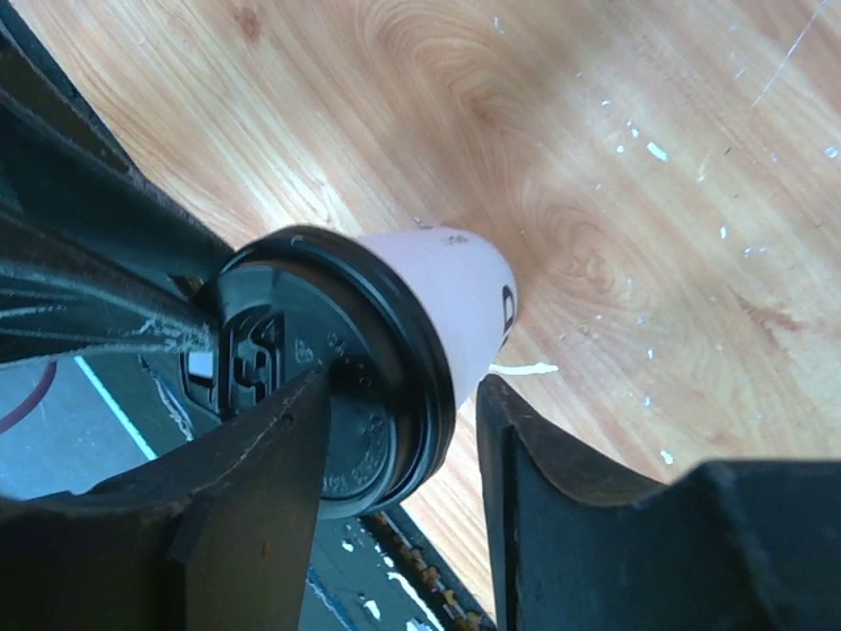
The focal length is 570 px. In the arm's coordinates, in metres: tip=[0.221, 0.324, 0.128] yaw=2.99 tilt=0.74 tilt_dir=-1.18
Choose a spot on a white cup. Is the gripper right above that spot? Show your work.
White cup: pixel (451, 266)
Going straight down, the gripper lands at: (401, 380)
Error right in the picture ≈ -0.008 m (measured parallel to the ground, though from here the point appears right of the landing spot)
Error up in the picture ≈ 0.021 m
Picture right, in the arm's axes = (cos(yaw), sin(yaw)) = (cos(2.99), sin(2.99)) = (-0.989, 0.151)
Picture up, in the arm's axes = (-sin(yaw), cos(yaw)) = (-0.151, -0.989)
Move = error right · picture right + error up · picture up = -0.008 · (-0.989, 0.151) + 0.021 · (-0.151, -0.989) = (0.005, -0.022) m
Goal = tip + move = (0.221, 0.324) + (0.005, -0.022) = (0.226, 0.302) m
Length of the move = √(0.005² + (-0.022)²) = 0.023 m
Lined up (within 0.02 m)? 0.023 ≥ 0.02, so no
